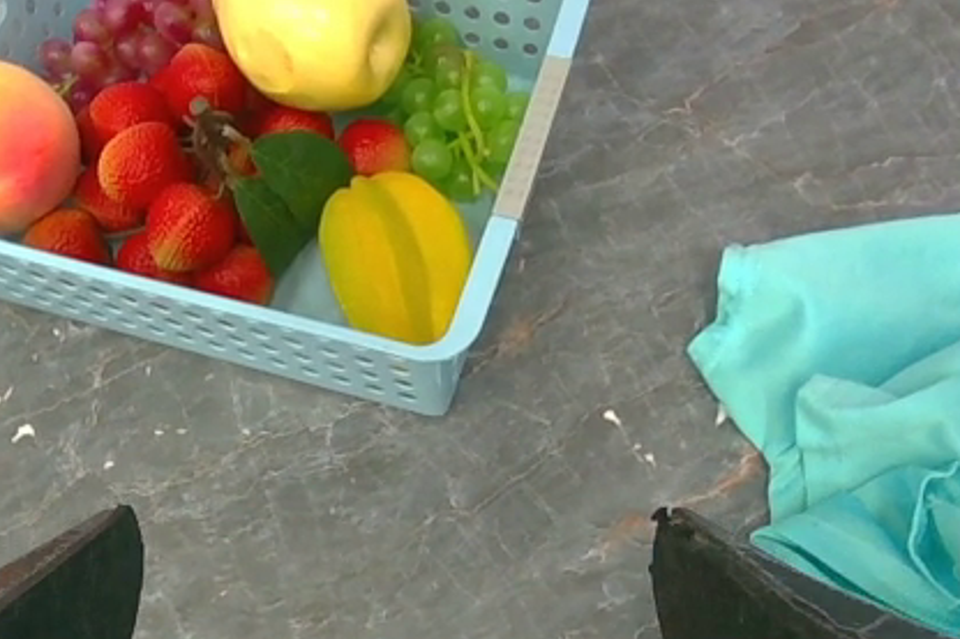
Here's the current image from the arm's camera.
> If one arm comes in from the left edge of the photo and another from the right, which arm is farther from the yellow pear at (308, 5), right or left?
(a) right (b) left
(a)
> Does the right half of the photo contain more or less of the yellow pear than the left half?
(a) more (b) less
(b)
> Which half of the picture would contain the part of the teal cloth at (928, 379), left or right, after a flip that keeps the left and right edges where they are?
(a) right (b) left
(a)
